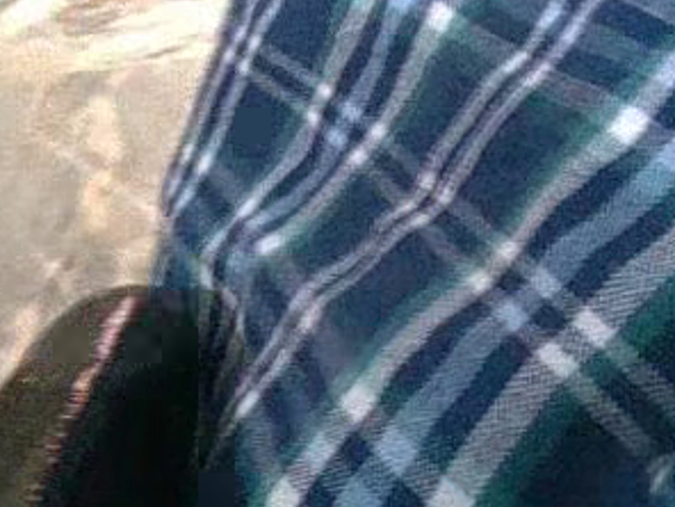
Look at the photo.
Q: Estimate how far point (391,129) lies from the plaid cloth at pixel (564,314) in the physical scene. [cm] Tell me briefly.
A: Best guess: 3.5 cm.
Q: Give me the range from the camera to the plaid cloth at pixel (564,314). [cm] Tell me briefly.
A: 7.7 cm, roughly.
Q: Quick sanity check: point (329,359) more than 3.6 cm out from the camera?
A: Yes.
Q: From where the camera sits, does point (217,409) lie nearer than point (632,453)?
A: No.
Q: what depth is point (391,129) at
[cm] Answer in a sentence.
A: It's 10.4 cm away.
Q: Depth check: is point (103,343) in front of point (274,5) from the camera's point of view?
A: Yes.
